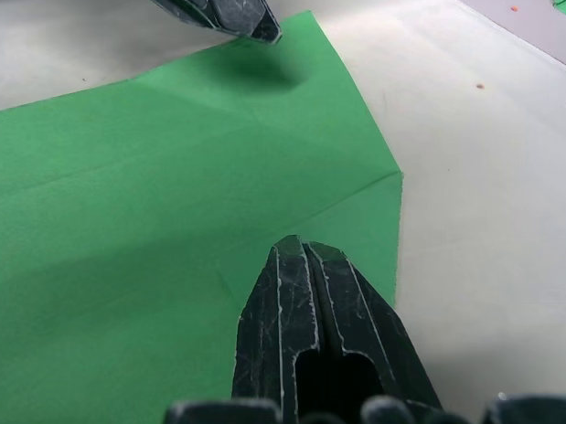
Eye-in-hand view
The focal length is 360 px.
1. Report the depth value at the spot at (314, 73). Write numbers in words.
six inches
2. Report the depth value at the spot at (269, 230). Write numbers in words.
four inches
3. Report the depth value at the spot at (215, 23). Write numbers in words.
five inches
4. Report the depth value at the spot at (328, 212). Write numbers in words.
five inches
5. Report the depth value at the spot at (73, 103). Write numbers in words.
five inches
